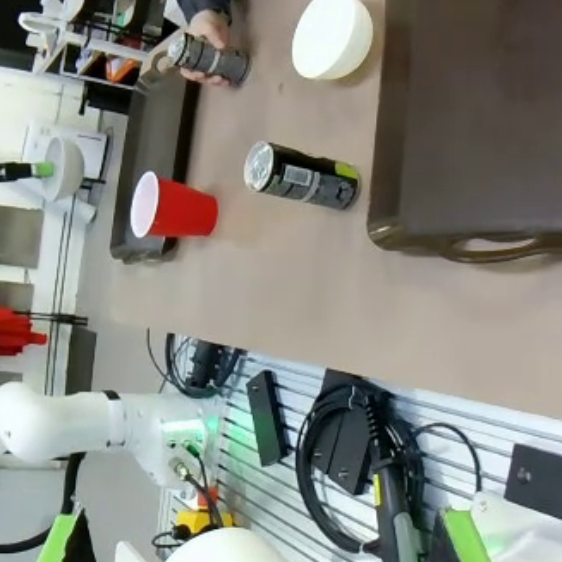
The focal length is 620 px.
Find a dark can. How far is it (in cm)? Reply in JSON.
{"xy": [277, 171], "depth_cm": 58.8}
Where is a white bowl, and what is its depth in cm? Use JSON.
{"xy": [332, 42], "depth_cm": 61.6}
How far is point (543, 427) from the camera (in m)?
0.59
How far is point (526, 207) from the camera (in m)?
0.46
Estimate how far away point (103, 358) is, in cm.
393.3
